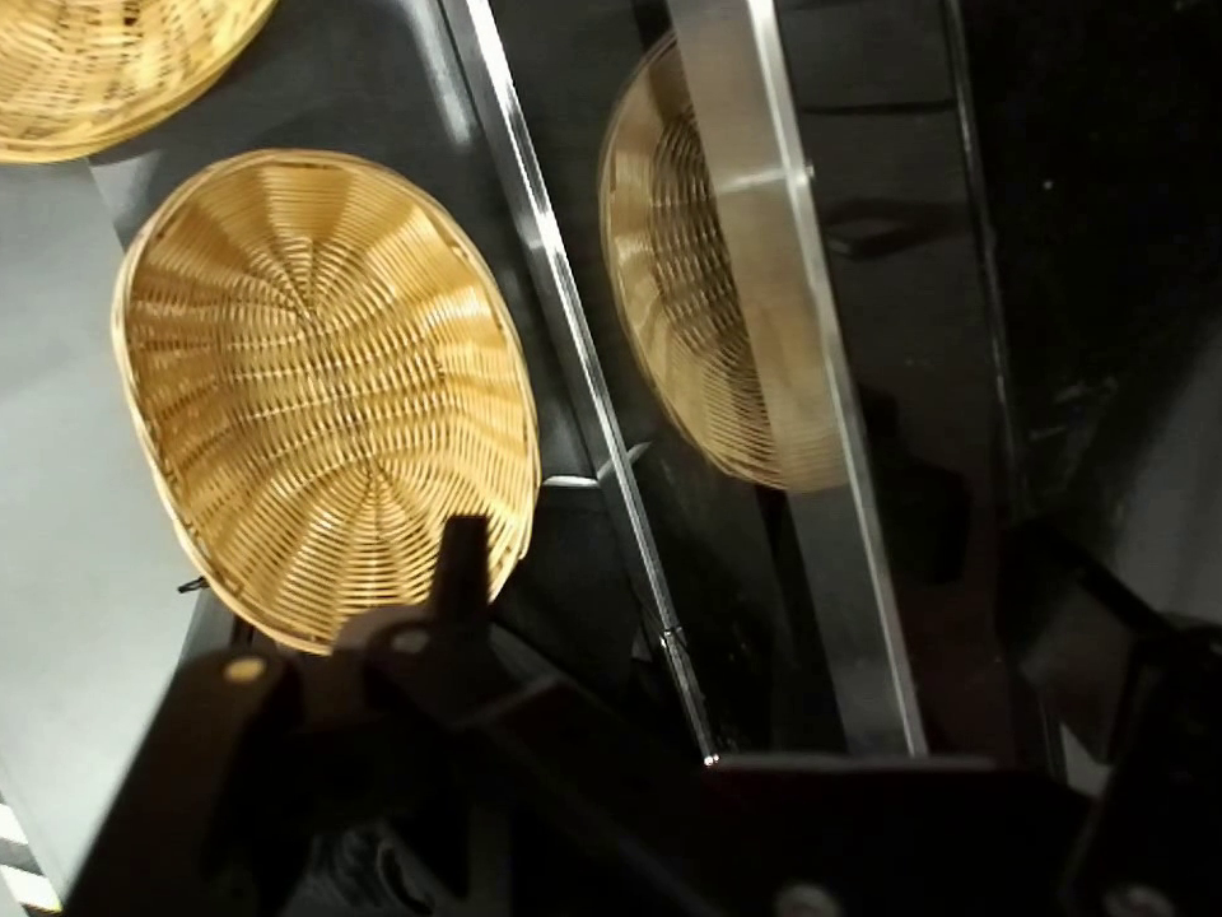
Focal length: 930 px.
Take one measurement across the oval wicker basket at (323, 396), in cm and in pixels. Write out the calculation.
Physical size ≈ 16.1 cm
Opposite edges: (144, 451), (513, 326)
Apparent size = √((513 − 144)² + (451 − 326)²) = 390 px
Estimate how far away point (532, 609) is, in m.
0.468
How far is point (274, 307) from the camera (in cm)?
42.6
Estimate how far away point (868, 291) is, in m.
0.149
